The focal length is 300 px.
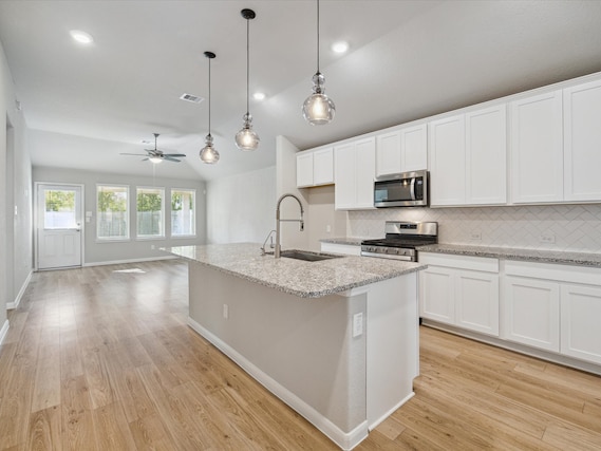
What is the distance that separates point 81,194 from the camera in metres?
7.93

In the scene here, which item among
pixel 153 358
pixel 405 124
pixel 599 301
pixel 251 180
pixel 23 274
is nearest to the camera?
pixel 599 301

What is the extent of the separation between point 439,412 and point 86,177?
30.0 feet

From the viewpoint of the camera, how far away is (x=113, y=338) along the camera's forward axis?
3268 millimetres

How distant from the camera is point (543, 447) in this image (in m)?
1.61

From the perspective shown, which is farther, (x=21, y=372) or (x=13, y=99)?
(x=13, y=99)

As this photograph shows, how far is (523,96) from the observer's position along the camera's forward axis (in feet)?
9.17

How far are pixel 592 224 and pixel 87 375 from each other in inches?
180

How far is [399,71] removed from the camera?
3.25 meters

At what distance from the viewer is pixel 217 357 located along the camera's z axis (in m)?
2.77

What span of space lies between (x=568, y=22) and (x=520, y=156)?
3.54 ft

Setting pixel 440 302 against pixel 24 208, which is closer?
pixel 440 302

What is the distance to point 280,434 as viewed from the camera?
177 centimetres

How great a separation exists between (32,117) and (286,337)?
6.33m

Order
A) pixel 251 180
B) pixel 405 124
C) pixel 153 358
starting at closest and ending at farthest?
pixel 153 358 → pixel 405 124 → pixel 251 180

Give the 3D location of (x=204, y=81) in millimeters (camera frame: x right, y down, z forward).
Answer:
(-1240, -1869, 3970)

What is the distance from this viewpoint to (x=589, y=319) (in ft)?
7.49

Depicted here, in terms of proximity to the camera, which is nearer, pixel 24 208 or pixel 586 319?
pixel 586 319

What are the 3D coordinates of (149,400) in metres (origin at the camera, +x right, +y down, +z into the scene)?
(-1.05, 1.22, 2.14)

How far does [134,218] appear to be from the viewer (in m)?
8.68

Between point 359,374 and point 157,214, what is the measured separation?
879 centimetres

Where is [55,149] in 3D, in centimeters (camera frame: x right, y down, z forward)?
(-538, -168, 687)

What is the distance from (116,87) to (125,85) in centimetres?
16
